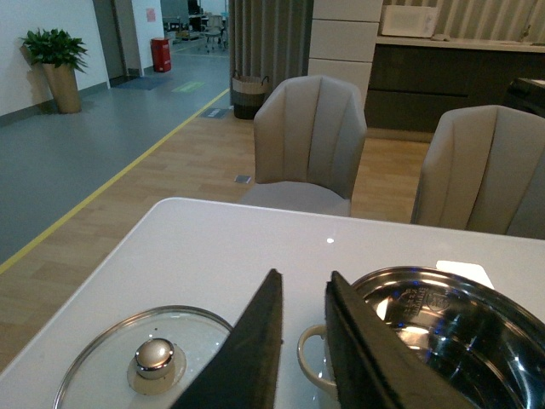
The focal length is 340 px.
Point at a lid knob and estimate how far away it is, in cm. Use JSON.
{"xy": [154, 355], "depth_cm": 39.2}
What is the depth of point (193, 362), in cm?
45.5
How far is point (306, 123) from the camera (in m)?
1.486
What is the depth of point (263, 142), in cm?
147.6
